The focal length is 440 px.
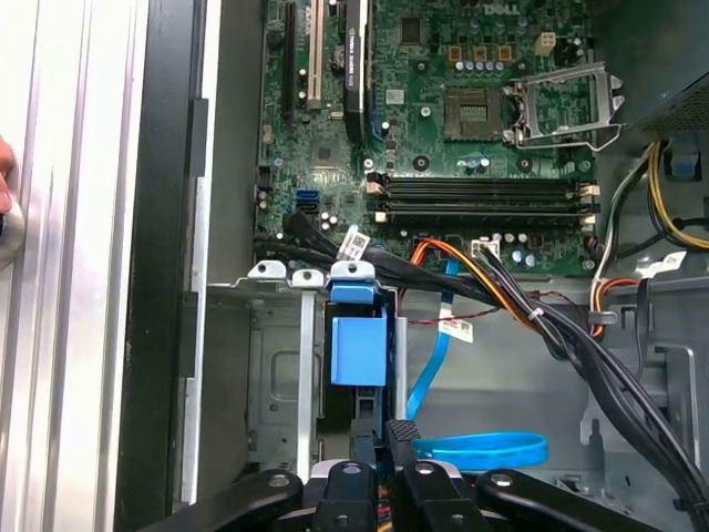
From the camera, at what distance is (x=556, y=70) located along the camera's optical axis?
323 millimetres

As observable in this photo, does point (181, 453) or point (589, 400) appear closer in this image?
point (181, 453)

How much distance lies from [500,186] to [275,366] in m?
0.207

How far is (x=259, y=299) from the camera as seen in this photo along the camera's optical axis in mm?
316

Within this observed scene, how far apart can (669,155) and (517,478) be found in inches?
12.53

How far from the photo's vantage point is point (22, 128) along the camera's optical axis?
35.7 cm

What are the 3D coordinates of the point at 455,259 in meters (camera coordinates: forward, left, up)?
(0.276, -0.065, 0.007)

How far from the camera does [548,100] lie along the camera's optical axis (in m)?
0.320

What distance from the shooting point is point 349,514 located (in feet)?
0.299

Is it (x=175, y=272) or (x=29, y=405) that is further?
(x=29, y=405)

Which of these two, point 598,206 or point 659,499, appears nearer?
point 659,499

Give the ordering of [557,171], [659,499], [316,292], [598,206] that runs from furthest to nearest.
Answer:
[557,171] → [598,206] → [659,499] → [316,292]

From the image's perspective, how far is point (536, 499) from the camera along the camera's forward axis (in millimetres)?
101

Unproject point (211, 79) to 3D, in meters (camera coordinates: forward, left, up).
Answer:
(0.174, 0.056, 0.076)

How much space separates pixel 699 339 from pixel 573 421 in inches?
4.98

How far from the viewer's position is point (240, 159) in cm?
28.2

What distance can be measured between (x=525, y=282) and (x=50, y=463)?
379mm

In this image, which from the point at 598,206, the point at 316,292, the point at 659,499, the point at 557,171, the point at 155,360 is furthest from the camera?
the point at 557,171

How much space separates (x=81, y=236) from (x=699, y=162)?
18.73 inches

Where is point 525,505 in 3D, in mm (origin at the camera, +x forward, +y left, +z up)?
(100, -40, -54)

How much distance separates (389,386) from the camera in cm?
18.1

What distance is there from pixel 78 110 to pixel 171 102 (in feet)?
0.839

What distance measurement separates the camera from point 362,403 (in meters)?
0.174
